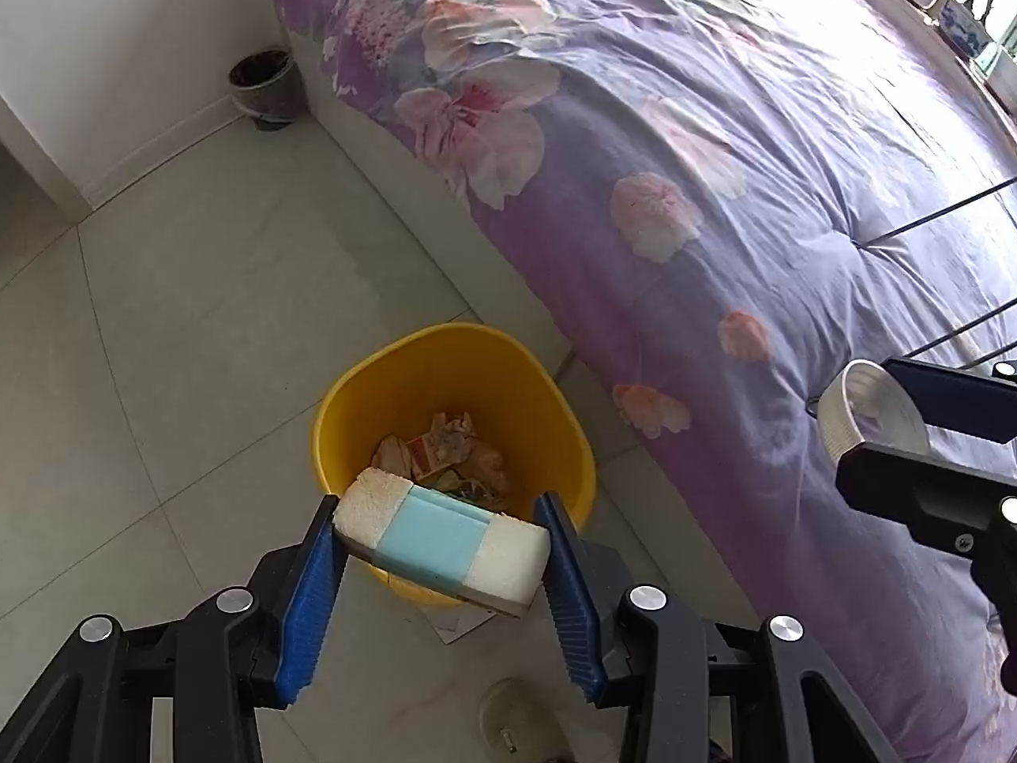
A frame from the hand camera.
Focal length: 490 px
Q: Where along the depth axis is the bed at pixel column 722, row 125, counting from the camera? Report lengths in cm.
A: approximately 39.0 centimeters
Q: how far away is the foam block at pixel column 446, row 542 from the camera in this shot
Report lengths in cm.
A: approximately 10.1 centimeters
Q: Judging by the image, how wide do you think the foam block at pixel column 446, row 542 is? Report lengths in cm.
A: approximately 2.1 centimeters
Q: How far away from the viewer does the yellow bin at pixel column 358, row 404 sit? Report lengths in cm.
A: approximately 46.1 centimeters
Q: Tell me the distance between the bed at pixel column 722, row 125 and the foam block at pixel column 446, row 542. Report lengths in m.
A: approximately 0.510 meters
